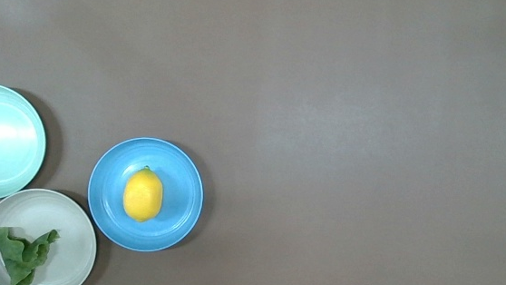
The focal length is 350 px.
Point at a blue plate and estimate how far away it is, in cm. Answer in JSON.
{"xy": [180, 219], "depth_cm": 61.8}
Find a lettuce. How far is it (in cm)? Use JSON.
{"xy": [22, 253], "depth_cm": 59.4}
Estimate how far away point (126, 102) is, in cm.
62.3
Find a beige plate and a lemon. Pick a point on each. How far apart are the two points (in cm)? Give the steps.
Beige plate: pixel (68, 255), depth ≈ 61.5 cm
Lemon: pixel (143, 194), depth ≈ 56.1 cm
Difference across the image ≈ 19.1 cm
Depth difference = 61.5 − 56.1 = 5.4 cm
Total distance = √(difference across the image² + depth difference²) = √(19.1² + 5.4²) = 19.8 cm
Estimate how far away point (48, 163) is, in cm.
62.1
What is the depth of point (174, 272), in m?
0.631
